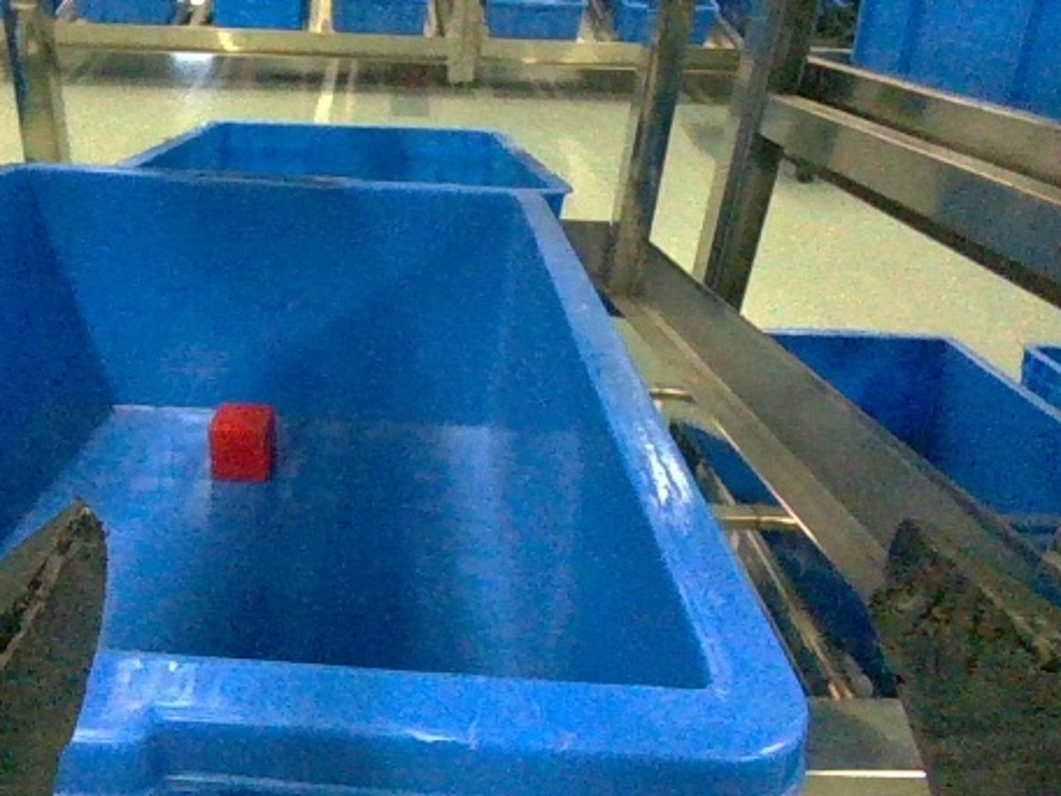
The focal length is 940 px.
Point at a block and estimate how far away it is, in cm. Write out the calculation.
Location: (243, 441)
Edges: (241, 403), (241, 482)
Size in pixels = 482 - 403 = 79 px
True size: about 4.8 cm
Distance from the camera = focal length * true size / size in pixels = 940 * 4.8 / 79 = 57.1 cm
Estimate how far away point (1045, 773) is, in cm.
7.7
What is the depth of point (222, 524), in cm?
52.5
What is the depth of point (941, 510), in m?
0.509
